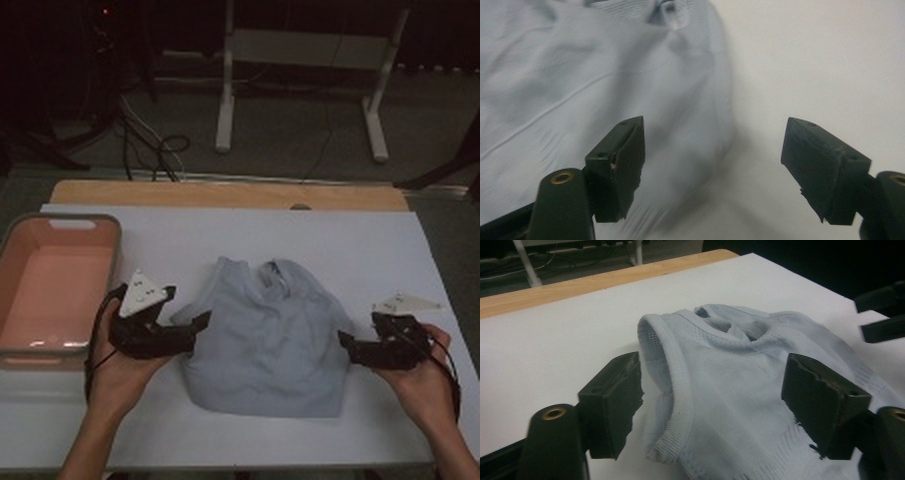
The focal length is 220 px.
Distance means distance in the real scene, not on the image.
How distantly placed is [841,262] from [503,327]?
0.929 metres

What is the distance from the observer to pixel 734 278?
1.484ft

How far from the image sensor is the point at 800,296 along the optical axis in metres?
0.428

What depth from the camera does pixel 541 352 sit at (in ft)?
0.850

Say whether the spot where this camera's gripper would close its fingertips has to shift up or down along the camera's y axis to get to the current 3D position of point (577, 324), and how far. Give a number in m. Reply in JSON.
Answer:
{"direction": "up", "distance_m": 0.058}

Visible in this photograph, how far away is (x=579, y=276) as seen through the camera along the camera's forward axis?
5.161 feet

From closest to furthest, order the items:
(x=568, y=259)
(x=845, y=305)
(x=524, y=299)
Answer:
(x=524, y=299), (x=845, y=305), (x=568, y=259)

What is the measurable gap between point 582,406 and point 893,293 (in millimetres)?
354

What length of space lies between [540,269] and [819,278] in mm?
1776

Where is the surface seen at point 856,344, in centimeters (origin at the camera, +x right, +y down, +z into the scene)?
(25.8, -2.5, 34.0)

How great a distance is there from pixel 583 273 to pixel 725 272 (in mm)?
1511

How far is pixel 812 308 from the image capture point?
1.314ft

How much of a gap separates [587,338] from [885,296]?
1.255 feet

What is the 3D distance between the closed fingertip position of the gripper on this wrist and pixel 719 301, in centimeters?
29.3

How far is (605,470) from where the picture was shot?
0.180m

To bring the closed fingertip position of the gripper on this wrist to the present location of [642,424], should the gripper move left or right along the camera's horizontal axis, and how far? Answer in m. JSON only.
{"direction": "left", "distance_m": 0.058}

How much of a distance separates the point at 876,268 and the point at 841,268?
4.05 inches

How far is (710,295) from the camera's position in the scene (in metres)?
0.393

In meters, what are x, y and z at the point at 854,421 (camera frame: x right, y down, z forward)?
(0.052, 0.020, 0.069)

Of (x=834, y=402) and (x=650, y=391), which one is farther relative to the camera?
(x=650, y=391)

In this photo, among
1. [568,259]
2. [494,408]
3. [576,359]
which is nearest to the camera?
[494,408]

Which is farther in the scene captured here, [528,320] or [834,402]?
[528,320]

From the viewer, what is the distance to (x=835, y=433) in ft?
0.234

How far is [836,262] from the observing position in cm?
75.0

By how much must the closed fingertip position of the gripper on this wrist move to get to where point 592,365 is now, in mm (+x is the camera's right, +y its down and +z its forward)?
(-126, -2, 141)

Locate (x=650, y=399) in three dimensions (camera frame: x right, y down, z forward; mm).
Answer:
(-45, 42, 232)

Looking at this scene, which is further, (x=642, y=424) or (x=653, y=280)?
(x=653, y=280)
